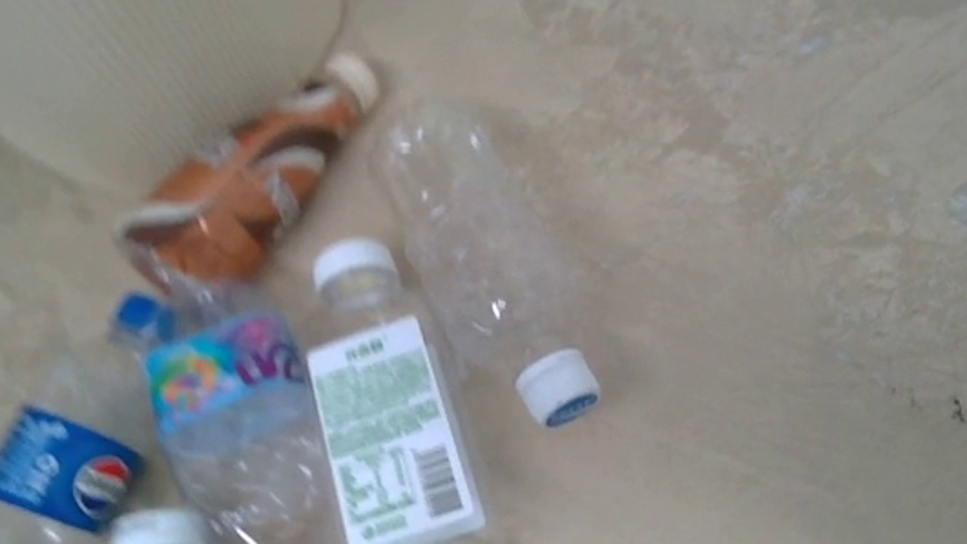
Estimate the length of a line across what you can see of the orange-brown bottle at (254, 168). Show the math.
Physical span ≈ 5.3 cm
Opposite edges: (223, 137), (300, 214)
Apparent span = √((300 - 223)² + (214 - 137)²) = 109 px
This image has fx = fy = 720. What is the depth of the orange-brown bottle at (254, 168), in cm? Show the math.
Distance from the camera = focal length × physical span / apparent span = 720 × 5.3 / 109 = 35.0 cm
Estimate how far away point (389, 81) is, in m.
0.43
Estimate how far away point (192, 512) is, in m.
0.31
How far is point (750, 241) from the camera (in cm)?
34.6
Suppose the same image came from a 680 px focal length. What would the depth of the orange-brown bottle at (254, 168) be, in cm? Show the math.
Distance from the camera = focal length × physical span / apparent span = 680 × 5.3 / 109 = 33.1 cm
